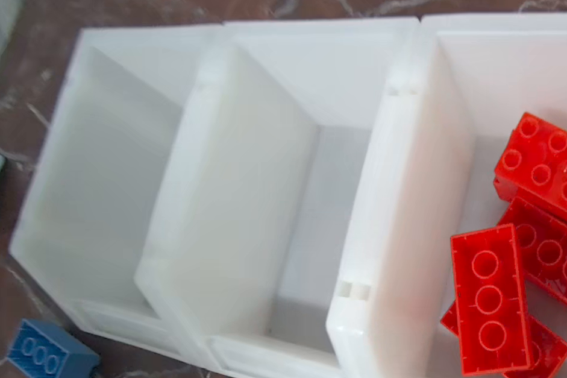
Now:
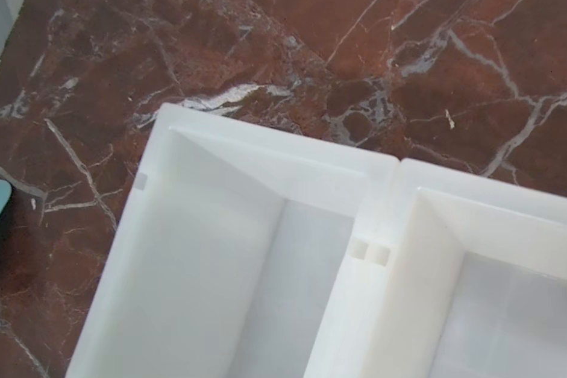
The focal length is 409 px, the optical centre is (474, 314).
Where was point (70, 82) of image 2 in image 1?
[46, 74]
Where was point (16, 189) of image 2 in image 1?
[8, 159]
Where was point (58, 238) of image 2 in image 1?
hidden
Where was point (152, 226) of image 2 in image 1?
[77, 112]
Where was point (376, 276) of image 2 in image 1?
[211, 100]
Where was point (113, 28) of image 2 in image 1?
[76, 29]
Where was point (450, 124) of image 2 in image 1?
hidden
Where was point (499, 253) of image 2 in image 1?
[332, 114]
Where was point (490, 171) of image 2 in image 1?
hidden
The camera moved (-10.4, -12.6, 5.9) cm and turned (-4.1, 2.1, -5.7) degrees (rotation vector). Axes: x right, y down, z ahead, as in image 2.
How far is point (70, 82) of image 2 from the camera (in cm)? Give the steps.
In image 1: (46, 74)
Lens distortion: small, but non-square pixels can throw off triangulation
Depth by eye ≈ 31.2 cm
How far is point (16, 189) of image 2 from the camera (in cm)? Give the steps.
In image 1: (8, 159)
Lens distortion: small, but non-square pixels can throw off triangulation
Depth by eye ≈ 31.1 cm
